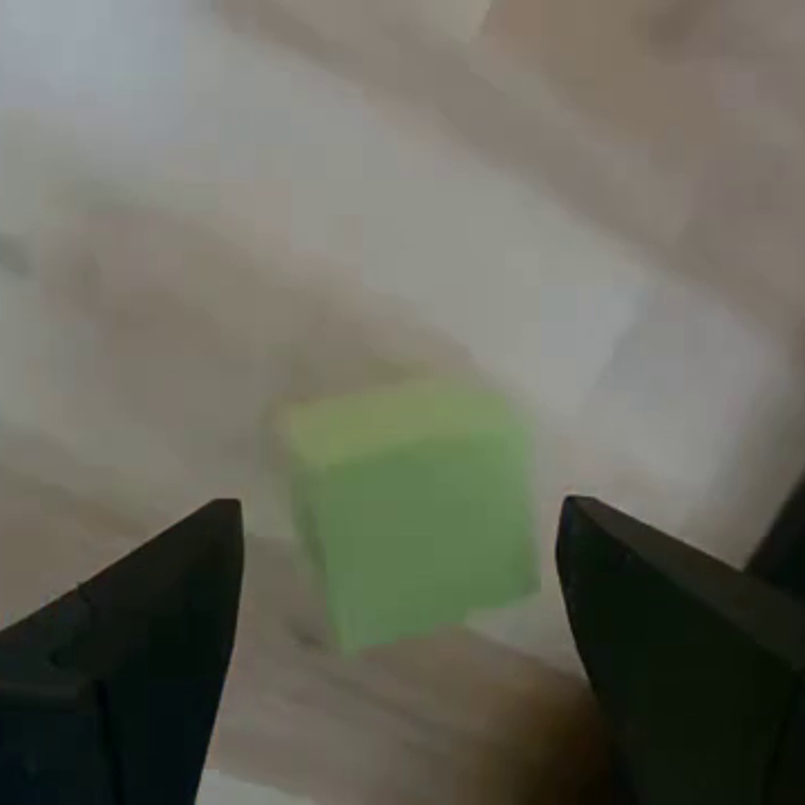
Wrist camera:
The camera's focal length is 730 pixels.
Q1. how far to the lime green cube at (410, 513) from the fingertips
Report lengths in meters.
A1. Roughly 0.017 meters

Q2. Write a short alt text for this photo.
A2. Green block between dark gripper fingers

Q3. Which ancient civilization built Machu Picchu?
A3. Machu Picchu was built by the Inca.

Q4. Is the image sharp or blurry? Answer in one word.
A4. Blurry

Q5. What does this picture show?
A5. A green block sits on a wood-grain surface between two dark gripper fingers.

